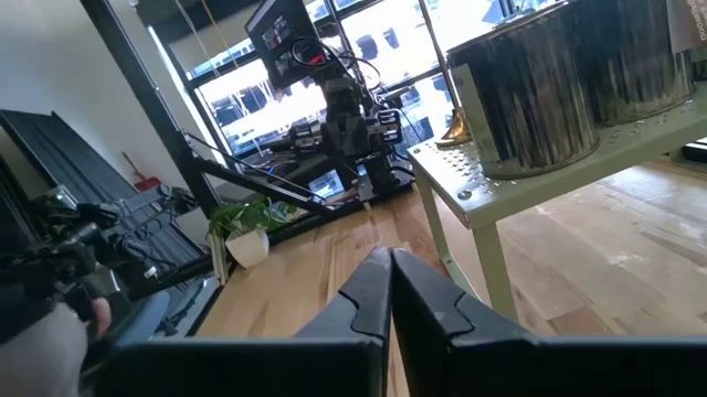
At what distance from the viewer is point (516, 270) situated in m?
0.389

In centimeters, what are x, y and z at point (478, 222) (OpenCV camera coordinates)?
(7.1, 1.5, 21.6)

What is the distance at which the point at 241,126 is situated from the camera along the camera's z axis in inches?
144.51

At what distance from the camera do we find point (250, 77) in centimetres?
353.6

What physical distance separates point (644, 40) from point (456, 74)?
0.114m

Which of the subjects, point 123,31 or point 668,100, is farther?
point 123,31

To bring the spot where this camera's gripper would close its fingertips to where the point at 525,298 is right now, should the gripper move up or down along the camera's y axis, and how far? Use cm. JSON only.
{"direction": "down", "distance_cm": 7.9}

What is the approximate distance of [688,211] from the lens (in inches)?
14.34

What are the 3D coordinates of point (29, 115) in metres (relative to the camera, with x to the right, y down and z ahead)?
(-2.283, -0.570, 2.435)

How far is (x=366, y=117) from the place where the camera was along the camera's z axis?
0.602m

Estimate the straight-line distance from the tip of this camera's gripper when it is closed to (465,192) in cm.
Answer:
15.0

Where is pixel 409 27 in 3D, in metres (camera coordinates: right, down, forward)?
(0.459, -1.643, 3.419)

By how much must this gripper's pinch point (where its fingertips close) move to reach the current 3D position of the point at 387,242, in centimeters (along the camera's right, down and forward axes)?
(3.1, 5.3, 47.1)

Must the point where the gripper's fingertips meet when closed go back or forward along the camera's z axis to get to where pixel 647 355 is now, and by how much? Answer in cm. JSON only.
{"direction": "back", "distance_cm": 7.5}

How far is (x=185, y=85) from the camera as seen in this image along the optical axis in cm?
353.6

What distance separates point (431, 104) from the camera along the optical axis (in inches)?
142.62

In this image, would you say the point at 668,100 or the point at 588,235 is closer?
the point at 668,100

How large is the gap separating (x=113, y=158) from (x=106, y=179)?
24.62 inches

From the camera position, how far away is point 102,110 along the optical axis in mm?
3157

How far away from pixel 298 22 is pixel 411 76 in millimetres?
2417

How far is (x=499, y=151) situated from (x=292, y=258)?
518 millimetres

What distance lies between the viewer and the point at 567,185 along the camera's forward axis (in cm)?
21.4

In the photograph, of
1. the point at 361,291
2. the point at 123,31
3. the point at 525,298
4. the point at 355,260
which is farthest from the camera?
the point at 123,31

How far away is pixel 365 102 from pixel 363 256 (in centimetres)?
26.1

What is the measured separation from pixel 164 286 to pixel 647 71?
3.029ft

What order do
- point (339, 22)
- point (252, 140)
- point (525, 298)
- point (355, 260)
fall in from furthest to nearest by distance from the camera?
point (252, 140) > point (339, 22) > point (355, 260) > point (525, 298)

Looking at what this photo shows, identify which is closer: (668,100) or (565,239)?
(668,100)
